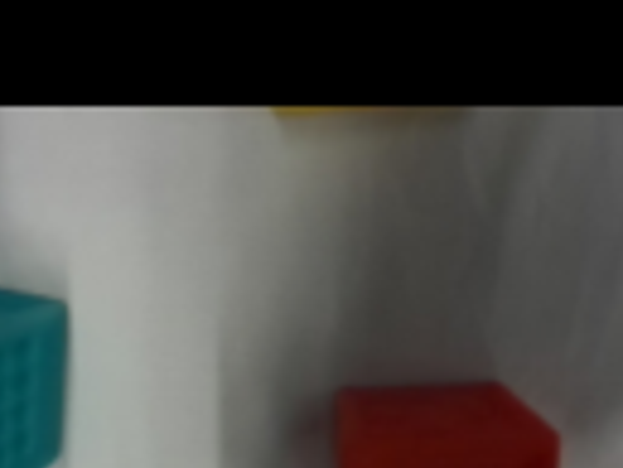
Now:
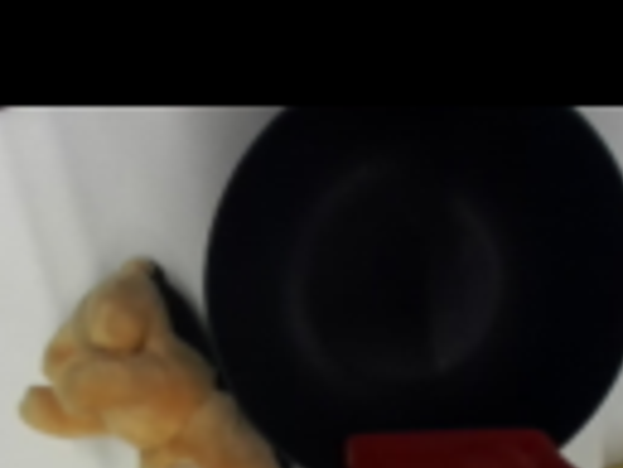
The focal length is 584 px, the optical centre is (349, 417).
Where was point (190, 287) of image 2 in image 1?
out of view
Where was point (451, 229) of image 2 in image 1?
out of view
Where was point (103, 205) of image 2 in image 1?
out of view
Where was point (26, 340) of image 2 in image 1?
out of view
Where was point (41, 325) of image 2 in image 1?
out of view
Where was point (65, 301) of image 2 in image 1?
out of view
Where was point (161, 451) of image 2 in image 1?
out of view
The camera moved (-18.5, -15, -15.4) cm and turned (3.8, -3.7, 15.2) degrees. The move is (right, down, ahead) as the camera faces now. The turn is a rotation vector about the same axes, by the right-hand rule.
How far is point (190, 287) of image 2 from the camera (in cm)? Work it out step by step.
In image 1: out of view, so can't triangulate
Depth by eye: about 29.3 cm
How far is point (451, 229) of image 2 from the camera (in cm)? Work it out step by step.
In image 1: out of view, so can't triangulate
Depth by eye: about 28.6 cm
